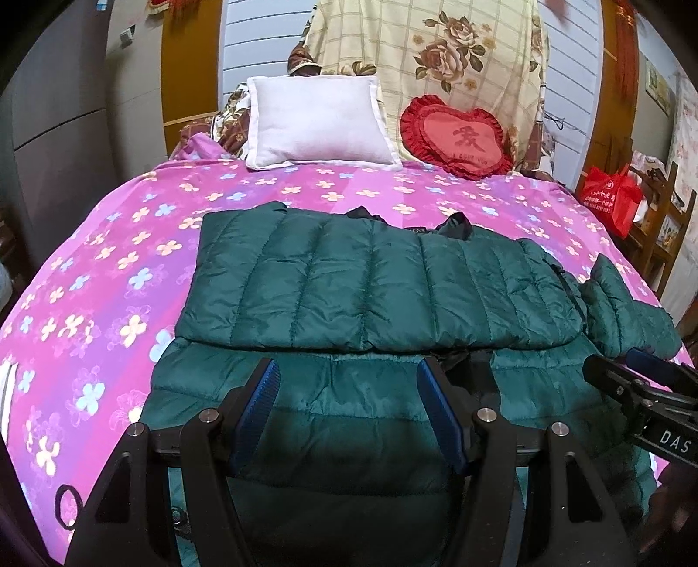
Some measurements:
depth offset the red heart cushion seen at column 458, row 139 relative to the white pillow seen at column 318, row 122: 17.7 cm
the point at column 295, row 121 depth estimate: 57.7 cm
the pink flowered bedspread seen at column 121, row 261 depth: 28.4 cm
the dark green quilted puffer jacket seen at column 375, row 283 vs the point at column 476, row 82 farther: the point at column 476, row 82
